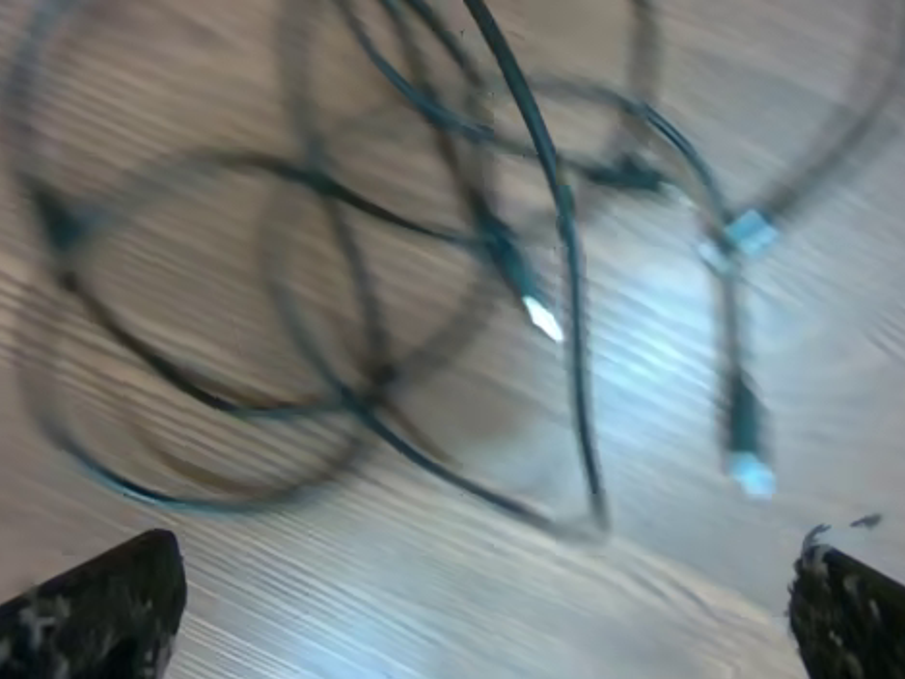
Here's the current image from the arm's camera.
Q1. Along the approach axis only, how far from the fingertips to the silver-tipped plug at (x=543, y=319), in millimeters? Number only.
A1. 179

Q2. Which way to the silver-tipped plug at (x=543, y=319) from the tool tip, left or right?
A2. right

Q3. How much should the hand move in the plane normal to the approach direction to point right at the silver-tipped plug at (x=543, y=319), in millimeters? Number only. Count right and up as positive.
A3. 21, -36

